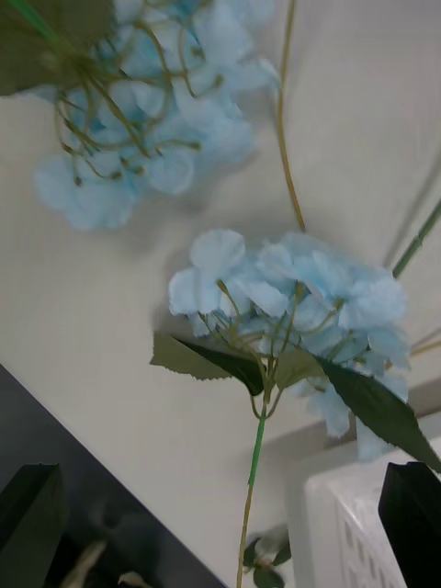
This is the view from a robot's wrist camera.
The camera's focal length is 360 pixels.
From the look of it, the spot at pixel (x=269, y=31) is 20.2 cm from the camera.
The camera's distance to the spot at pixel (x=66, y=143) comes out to 24.3 cm.
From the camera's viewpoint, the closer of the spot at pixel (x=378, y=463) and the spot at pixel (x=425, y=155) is the spot at pixel (x=425, y=155).
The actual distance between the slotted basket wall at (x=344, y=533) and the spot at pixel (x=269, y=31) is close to 38.2 cm.
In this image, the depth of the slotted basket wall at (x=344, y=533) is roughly 31.1 cm.
